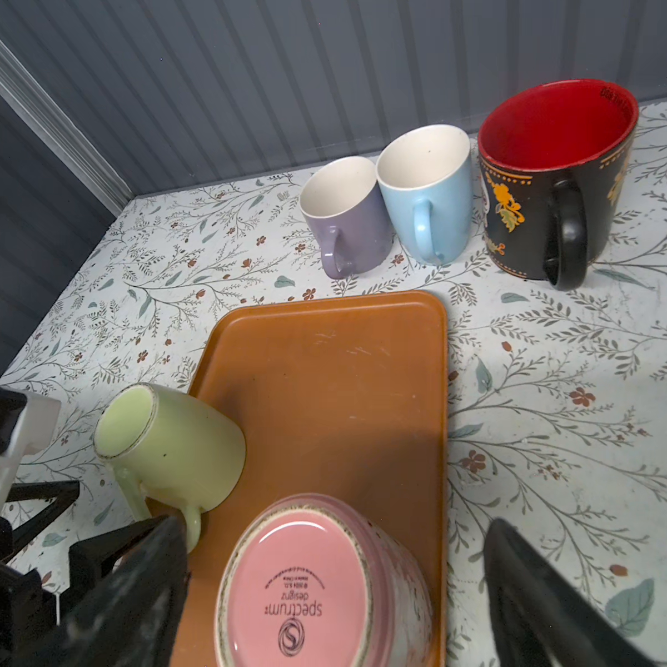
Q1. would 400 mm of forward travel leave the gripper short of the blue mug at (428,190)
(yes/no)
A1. No.

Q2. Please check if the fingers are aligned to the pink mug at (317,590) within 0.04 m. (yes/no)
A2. No.

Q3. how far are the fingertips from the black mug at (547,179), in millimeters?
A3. Looks like 265 mm.

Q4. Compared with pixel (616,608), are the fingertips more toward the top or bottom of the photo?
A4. The fingertips are nearer the top of the photo than pixel (616,608).

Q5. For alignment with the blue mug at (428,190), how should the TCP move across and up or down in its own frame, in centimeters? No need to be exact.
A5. To center the blue mug at (428,190) on the tool axis, the gripper moves 8 cm right and 4 cm up.

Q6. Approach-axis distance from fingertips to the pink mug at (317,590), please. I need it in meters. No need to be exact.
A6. Around 0.04 m to go.

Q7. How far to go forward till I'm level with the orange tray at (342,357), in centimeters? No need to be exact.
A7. Around 25 cm forward.

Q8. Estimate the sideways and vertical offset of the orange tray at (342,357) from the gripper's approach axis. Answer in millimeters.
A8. Move the gripper 10 mm right and 103 mm down.

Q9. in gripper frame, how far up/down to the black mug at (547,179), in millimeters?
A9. In the gripper's own frame, the vertical correction needed to align with the black mug at (547,179) is 56 mm up.

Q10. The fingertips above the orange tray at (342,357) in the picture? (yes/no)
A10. No.

